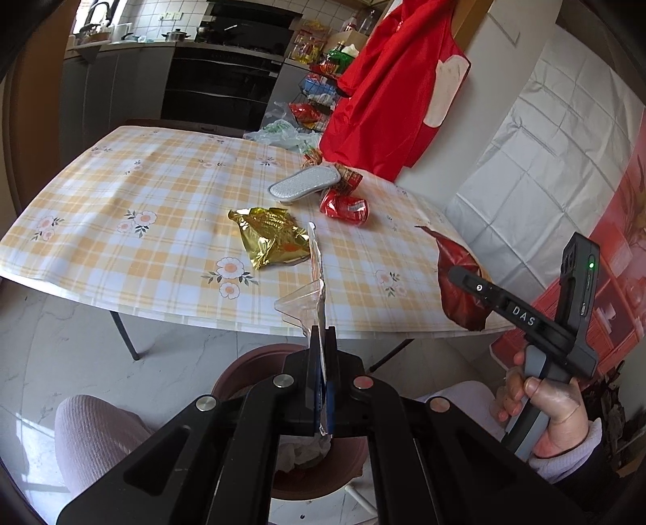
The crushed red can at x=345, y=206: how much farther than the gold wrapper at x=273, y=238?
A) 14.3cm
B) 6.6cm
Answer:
A
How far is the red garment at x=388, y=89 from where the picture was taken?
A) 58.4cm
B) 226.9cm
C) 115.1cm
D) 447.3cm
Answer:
A
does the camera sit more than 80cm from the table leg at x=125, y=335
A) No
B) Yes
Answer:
A
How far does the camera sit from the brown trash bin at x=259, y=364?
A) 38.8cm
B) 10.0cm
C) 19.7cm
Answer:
A
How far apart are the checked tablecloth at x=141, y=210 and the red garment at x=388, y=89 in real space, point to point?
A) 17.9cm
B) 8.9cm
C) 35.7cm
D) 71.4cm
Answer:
D
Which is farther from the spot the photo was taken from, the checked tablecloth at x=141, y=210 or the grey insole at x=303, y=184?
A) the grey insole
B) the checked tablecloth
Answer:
A
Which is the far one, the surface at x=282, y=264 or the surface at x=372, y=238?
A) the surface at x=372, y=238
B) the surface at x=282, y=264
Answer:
A
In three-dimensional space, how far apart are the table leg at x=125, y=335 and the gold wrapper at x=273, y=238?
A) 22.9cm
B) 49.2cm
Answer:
B
